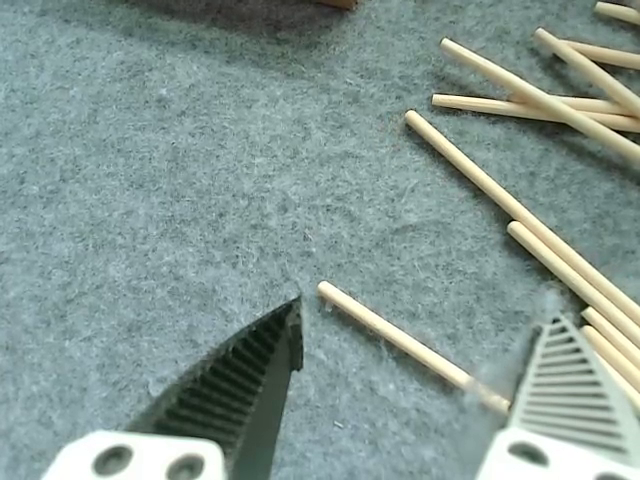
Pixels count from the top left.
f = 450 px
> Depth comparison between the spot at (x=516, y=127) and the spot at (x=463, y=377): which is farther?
The spot at (x=516, y=127).
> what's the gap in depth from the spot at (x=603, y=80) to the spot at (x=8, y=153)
Roughly 0.038 meters.
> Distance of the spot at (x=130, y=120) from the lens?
Roughly 0.213 meters.
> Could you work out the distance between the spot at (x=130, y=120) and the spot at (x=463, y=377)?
Roughly 0.183 meters.
